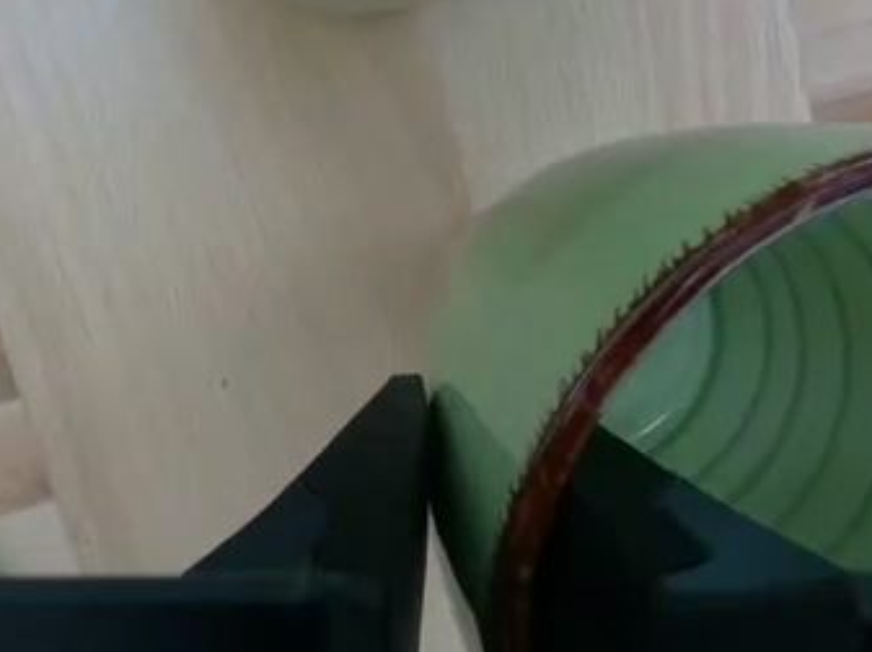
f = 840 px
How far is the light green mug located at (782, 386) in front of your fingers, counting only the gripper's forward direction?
0.024 metres
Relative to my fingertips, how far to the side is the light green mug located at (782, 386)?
right by 0.056 metres
